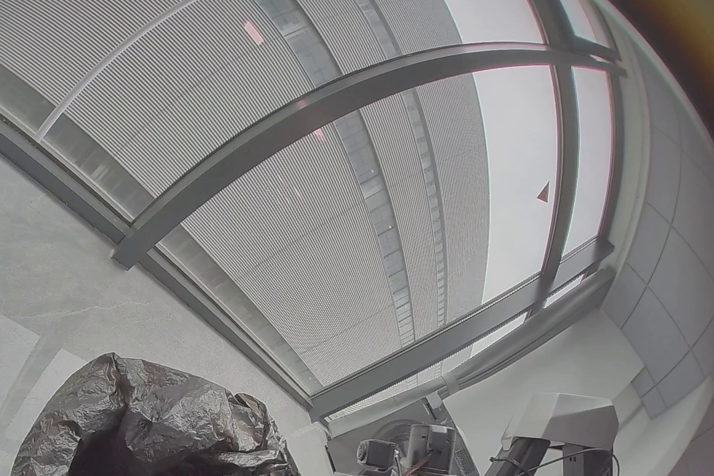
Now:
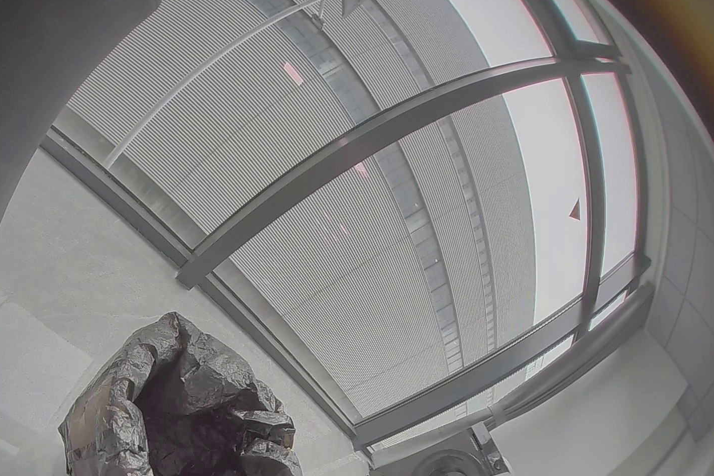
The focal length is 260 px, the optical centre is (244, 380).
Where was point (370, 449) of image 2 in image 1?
[327, 419]
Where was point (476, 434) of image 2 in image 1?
[430, 402]
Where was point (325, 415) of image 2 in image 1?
[281, 390]
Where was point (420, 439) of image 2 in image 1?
[375, 407]
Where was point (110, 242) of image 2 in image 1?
[32, 223]
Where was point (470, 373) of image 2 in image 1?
[424, 344]
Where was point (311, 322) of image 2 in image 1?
[264, 298]
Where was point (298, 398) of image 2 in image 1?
[252, 375]
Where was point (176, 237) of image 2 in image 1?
[111, 209]
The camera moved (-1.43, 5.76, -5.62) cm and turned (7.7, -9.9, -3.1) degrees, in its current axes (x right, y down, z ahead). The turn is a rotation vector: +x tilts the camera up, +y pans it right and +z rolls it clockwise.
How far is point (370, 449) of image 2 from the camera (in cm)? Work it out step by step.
Match in image 1: (327, 419)
Lens distortion: too large to triangulate
Depth ~ 162.3 cm
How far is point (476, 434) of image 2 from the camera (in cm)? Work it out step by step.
Match in image 1: (430, 402)
Lens distortion: too large to triangulate
Depth ~ 113.5 cm
